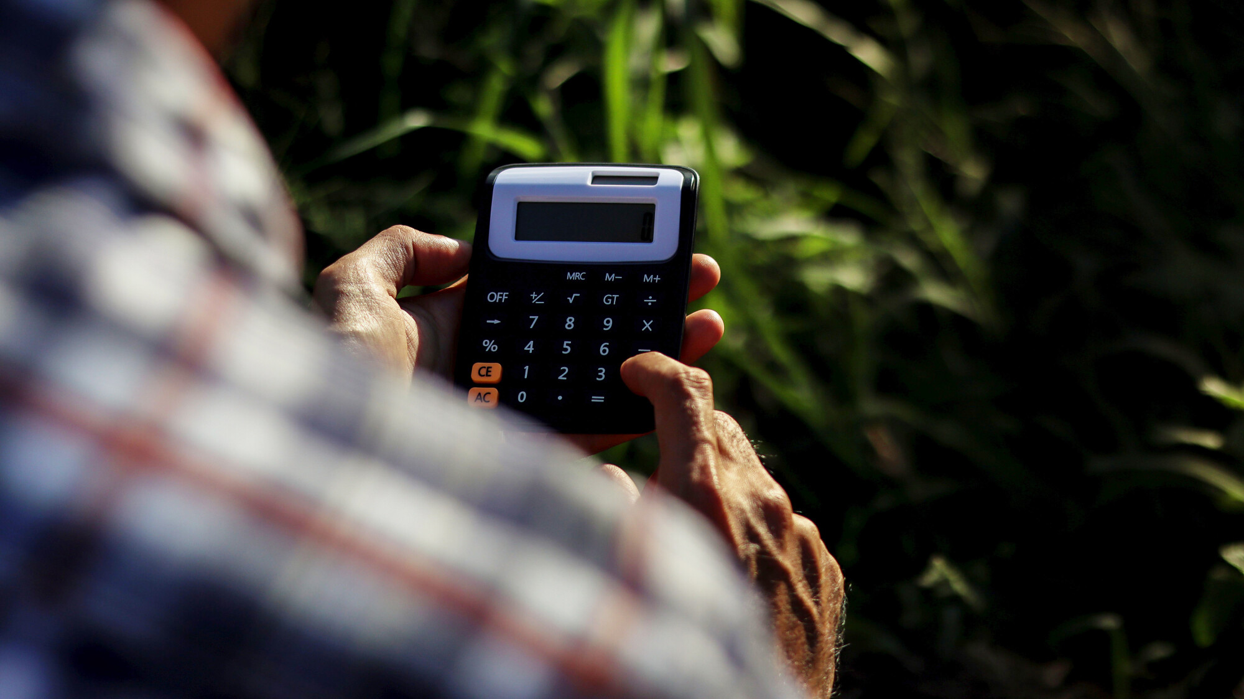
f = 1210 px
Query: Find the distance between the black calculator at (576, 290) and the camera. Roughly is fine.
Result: About 0.46 m.
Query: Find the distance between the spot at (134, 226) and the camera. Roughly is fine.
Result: About 0.24 m.
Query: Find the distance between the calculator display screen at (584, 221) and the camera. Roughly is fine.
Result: About 0.47 m.
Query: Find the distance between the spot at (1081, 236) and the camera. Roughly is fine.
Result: About 0.63 m.
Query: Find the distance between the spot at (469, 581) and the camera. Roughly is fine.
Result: About 0.24 m.
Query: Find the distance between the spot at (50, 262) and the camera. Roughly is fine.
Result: About 0.23 m.
